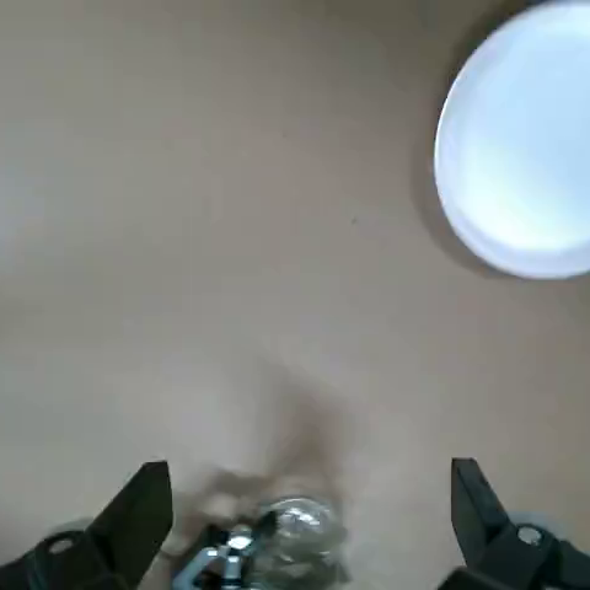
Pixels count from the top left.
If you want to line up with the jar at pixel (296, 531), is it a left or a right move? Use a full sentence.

Relative to my fingers, the jar at pixel (296, 531) is on my left.

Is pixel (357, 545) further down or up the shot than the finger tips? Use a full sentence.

In the shot, pixel (357, 545) appears further down.

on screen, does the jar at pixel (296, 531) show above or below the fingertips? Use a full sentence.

In the camera image, the jar at pixel (296, 531) is below the fingertips.

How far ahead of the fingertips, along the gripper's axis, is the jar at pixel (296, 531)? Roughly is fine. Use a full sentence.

The gripper's remaining advance to be level with the jar at pixel (296, 531) is 28 centimeters.

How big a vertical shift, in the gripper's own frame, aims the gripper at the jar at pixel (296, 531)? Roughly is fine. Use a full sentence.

The gripper's vertical error to the jar at pixel (296, 531), expressed in its own frame, is 20 centimeters down.

